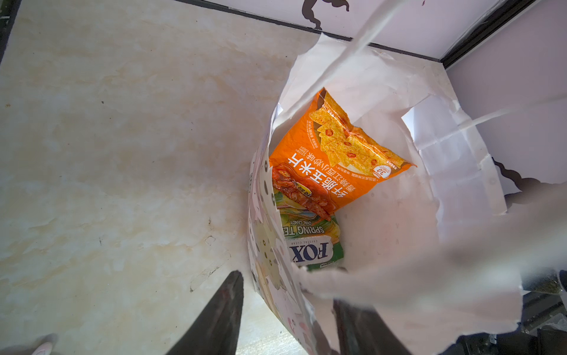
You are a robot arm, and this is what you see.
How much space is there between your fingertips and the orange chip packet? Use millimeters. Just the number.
166
